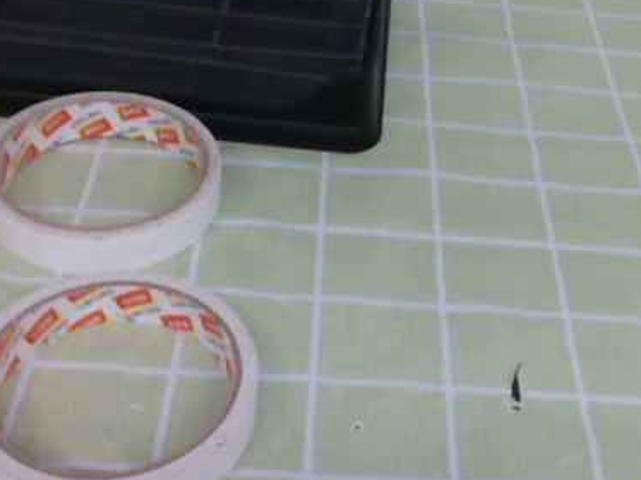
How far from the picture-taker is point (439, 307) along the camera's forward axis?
39.8 cm

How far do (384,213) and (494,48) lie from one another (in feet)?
0.493

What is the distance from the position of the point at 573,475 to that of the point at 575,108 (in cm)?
21.8

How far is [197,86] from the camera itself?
46.7 centimetres

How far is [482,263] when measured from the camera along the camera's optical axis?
418mm

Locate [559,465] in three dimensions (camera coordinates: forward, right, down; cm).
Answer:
(35.0, 8.1, 7.6)

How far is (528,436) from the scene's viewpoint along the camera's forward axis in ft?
1.173

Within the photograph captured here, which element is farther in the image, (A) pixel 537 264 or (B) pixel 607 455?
(A) pixel 537 264

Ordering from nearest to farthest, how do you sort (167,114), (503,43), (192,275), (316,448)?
(316,448) < (192,275) < (167,114) < (503,43)

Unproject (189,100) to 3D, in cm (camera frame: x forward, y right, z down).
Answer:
(46.4, -5.8, -6.2)

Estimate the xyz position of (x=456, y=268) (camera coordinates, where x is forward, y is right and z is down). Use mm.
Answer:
(415, 55, 11)

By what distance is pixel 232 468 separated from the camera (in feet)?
1.107

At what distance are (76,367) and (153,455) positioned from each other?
0.149 ft

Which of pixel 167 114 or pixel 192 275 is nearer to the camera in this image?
pixel 192 275

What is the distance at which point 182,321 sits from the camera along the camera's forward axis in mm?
376

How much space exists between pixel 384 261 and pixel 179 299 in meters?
0.087

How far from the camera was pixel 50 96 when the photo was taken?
463 millimetres

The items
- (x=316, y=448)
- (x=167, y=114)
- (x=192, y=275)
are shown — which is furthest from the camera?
(x=167, y=114)

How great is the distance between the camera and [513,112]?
0.498 metres

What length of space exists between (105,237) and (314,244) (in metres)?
0.081

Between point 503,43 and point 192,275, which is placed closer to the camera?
point 192,275

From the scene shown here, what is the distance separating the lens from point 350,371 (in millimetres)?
372

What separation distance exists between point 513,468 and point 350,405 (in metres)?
0.059
